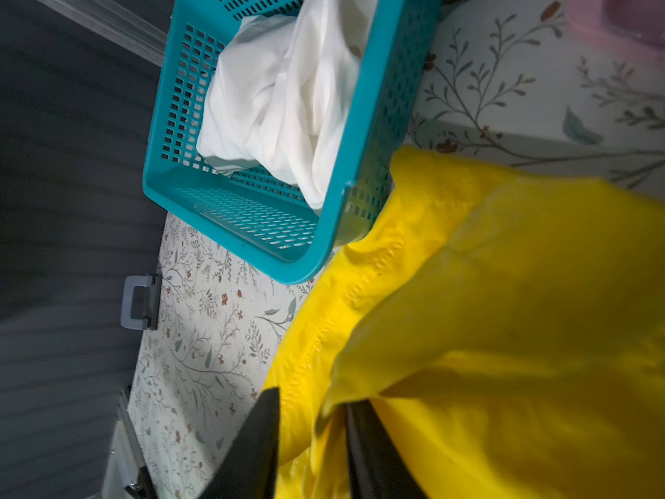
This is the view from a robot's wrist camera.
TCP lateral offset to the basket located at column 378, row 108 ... 2.9 cm right
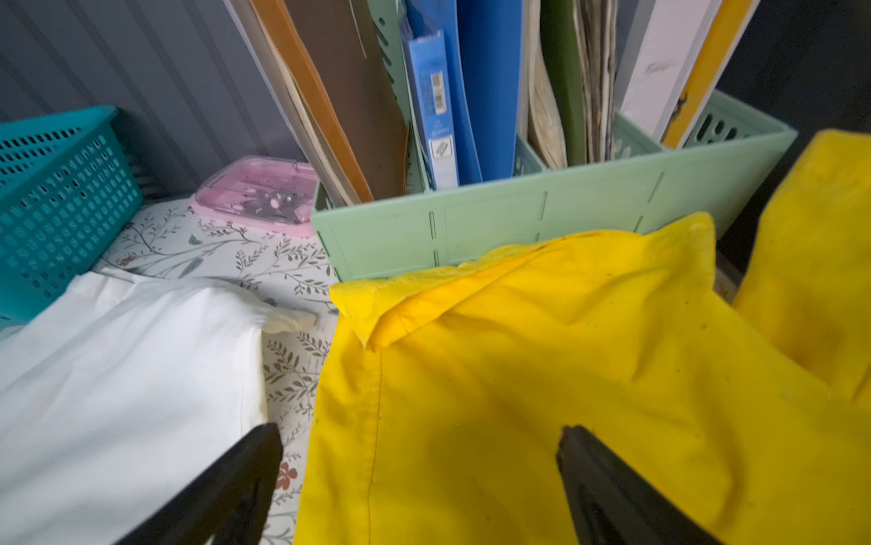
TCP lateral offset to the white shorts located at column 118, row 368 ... 25.2 cm left
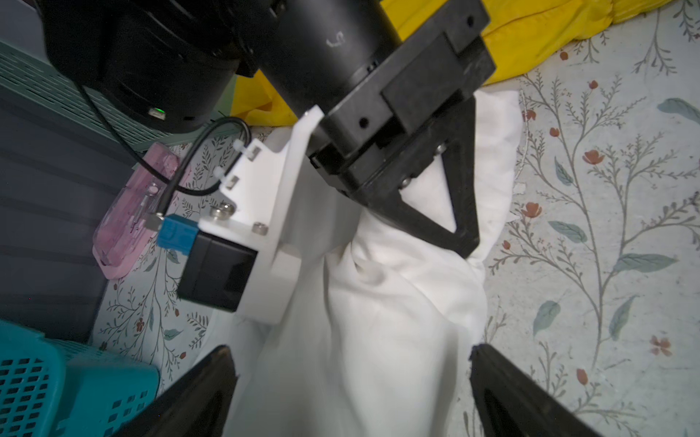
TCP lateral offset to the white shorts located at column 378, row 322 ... 1.3 cm right
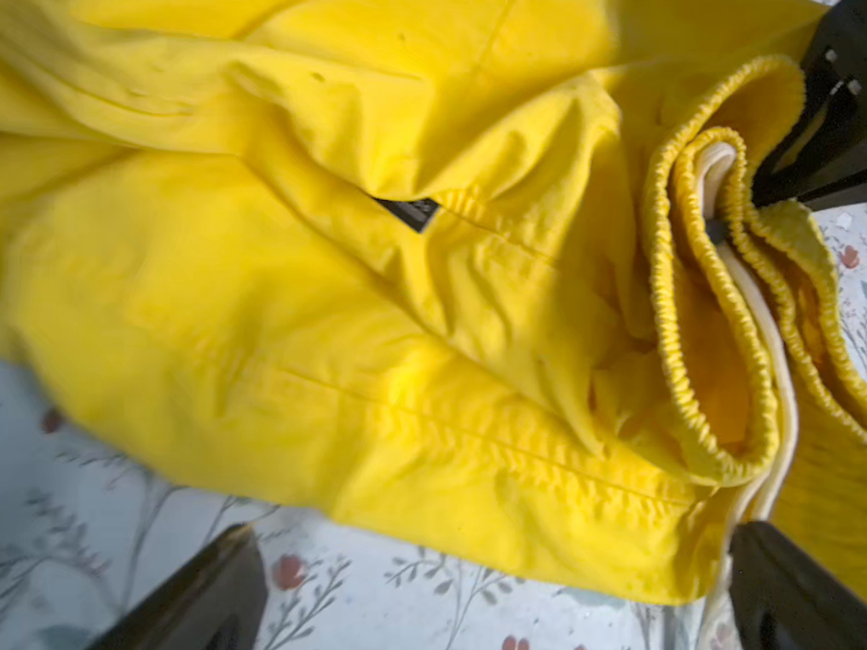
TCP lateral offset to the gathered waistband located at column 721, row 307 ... 7.9 cm right
